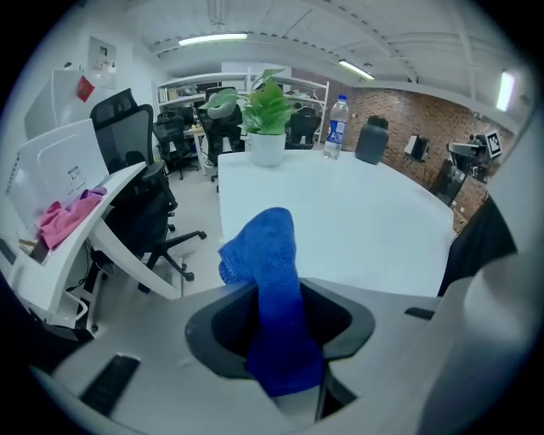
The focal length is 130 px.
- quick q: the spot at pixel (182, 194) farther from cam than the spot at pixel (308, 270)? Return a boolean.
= True
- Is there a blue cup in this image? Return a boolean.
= False
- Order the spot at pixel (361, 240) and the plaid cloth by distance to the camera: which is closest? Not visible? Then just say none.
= none
